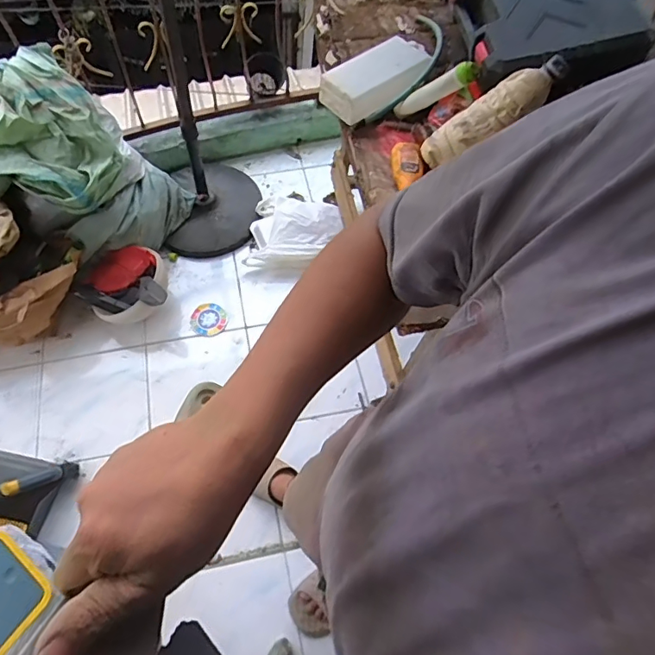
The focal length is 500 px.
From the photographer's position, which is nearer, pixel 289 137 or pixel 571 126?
pixel 571 126

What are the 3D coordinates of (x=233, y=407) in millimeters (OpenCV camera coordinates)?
(-55, 45, 289)

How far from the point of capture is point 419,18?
1030mm

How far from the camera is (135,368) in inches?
54.73

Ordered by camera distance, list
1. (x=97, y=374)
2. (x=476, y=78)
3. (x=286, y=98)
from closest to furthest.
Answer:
(x=476, y=78)
(x=97, y=374)
(x=286, y=98)

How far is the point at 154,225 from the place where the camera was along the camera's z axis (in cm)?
145.4

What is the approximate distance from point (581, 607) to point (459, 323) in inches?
4.87

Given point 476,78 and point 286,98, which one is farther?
point 286,98

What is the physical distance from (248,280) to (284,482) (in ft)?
1.994

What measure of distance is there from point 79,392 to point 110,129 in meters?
0.743

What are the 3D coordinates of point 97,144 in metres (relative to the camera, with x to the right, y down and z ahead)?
(-0.604, -0.481, 1.222)

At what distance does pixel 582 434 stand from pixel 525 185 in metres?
0.112

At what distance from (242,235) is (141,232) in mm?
324

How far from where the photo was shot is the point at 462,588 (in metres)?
0.250

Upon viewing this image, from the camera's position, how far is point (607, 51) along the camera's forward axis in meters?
0.809

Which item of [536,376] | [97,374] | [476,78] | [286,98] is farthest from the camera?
[286,98]

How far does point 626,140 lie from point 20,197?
1.446 metres

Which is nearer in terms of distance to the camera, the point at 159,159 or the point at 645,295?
the point at 645,295

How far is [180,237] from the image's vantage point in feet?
4.965

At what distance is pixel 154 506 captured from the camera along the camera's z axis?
251 mm

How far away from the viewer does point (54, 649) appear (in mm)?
226

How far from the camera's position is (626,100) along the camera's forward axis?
0.202 metres

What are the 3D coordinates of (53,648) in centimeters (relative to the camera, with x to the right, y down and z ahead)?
(-12.3, 14.2, 22.6)
